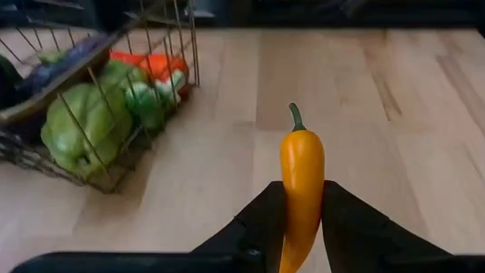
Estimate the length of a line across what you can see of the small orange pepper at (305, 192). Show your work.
True span: about 1.3 cm
Opposite edges: (284, 192), (322, 192)
Span in the image = 322 - 284 = 38 px
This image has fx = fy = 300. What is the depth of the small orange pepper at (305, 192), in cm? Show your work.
Distance from the camera = focal length * true span / span in the image = 300 * 1.3 / 38 = 10.3 cm
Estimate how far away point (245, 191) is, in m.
0.25
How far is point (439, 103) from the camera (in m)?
0.33
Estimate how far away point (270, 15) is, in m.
0.43
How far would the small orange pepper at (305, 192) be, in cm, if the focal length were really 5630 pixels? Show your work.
Distance from the camera = focal length * true span / span in the image = 5630 * 1.3 / 38 = 192.6 cm
